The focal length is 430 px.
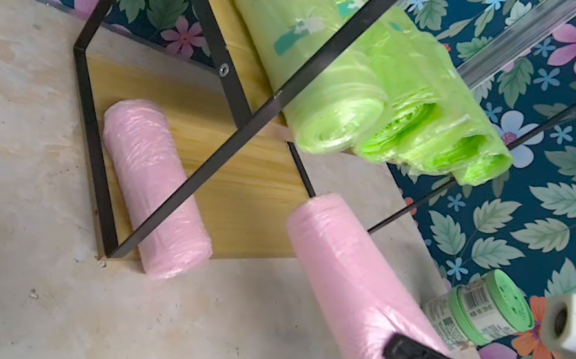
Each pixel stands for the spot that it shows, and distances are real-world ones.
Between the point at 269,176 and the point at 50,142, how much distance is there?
0.825ft

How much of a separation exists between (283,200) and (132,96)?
202mm

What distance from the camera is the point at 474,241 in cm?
79.0

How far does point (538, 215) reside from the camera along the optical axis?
73.6 centimetres

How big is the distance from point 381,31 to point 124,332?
0.262 meters

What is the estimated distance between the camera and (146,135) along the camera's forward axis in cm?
33.7

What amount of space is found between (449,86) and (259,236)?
0.719 ft

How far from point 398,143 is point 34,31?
1.116ft

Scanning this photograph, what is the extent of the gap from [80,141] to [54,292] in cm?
12.9

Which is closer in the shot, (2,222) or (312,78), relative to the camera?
(312,78)

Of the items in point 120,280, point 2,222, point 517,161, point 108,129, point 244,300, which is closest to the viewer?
point 2,222

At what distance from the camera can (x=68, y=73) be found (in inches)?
15.02

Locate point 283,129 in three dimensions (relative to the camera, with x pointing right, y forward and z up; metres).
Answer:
(-0.004, 0.245, 0.027)

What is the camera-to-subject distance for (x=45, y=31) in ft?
1.265

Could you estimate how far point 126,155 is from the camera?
1.085ft

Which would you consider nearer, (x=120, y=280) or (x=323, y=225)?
(x=323, y=225)

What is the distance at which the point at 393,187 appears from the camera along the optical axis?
78.3 centimetres

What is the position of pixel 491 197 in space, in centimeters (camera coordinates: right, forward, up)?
(32.9, 78.2, -2.4)

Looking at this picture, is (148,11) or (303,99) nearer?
(303,99)

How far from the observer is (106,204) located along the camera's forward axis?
32.8 centimetres

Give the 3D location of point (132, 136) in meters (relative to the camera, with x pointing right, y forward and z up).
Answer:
(-0.127, 0.334, 0.033)

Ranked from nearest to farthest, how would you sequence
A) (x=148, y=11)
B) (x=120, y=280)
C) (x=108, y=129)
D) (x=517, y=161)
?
(x=120, y=280), (x=108, y=129), (x=148, y=11), (x=517, y=161)

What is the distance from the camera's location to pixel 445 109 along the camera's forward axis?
11.44 inches
